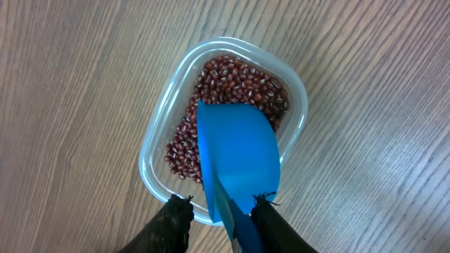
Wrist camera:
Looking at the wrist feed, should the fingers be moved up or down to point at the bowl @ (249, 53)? up
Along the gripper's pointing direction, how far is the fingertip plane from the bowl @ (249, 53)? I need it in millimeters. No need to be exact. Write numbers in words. one hundred fourteen millimetres
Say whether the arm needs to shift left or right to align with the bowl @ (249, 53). right
